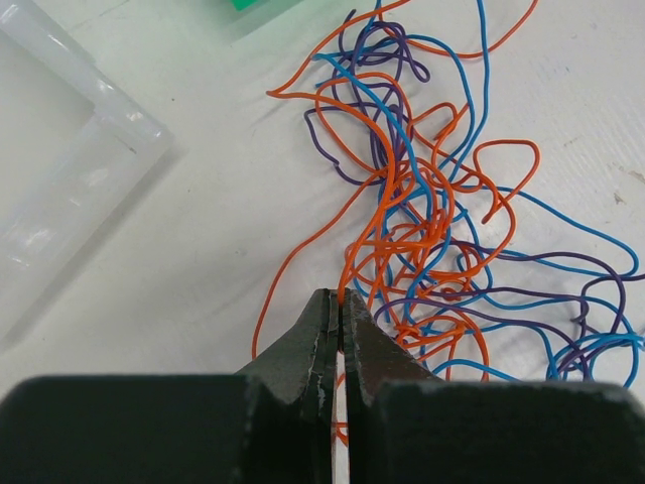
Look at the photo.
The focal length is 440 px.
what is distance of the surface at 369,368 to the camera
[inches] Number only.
3.2

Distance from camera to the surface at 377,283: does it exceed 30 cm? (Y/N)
N

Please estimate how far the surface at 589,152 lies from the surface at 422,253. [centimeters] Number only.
10.1

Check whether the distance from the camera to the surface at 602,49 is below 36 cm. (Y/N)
Y

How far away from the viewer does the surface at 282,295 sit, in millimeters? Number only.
212

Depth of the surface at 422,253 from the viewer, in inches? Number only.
8.1

